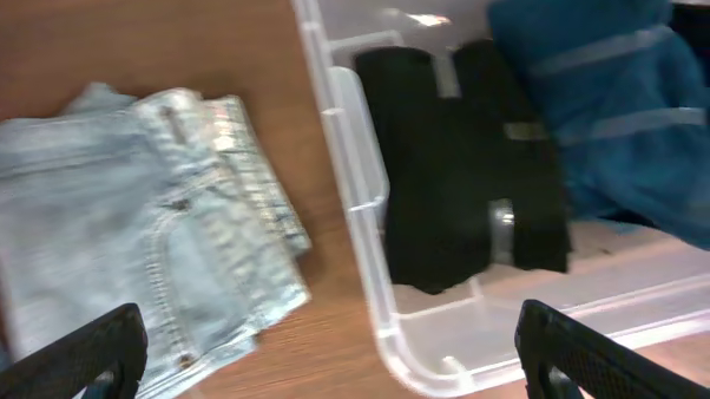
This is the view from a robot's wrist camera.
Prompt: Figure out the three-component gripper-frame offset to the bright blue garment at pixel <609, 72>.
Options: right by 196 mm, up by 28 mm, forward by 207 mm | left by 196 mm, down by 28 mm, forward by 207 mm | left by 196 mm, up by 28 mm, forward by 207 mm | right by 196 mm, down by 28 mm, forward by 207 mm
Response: right by 196 mm, up by 28 mm, forward by 207 mm

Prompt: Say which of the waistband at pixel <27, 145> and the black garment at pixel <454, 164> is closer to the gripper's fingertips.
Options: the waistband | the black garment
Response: the black garment

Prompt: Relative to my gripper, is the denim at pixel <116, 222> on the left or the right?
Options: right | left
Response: left

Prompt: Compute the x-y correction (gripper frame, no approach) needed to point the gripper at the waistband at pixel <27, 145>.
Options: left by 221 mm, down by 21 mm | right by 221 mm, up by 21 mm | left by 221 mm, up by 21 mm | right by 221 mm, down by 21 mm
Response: left by 221 mm, down by 21 mm

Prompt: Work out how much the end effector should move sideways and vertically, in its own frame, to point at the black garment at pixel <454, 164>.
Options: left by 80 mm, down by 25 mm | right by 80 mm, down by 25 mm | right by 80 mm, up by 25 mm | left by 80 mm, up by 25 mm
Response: right by 80 mm, down by 25 mm

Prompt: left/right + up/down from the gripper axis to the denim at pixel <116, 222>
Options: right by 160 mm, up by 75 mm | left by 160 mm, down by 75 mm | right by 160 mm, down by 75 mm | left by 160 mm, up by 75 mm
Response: left by 160 mm, down by 75 mm

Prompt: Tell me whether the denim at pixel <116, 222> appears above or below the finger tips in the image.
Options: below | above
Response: above

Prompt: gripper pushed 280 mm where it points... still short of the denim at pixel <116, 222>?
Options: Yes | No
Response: No

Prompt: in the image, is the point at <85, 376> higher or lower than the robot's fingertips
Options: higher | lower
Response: lower

